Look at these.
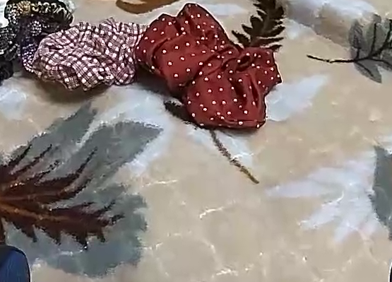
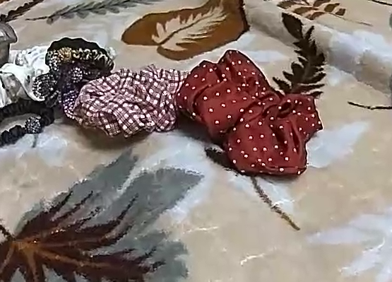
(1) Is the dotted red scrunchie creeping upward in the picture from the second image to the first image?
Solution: yes
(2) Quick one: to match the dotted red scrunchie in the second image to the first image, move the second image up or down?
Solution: up
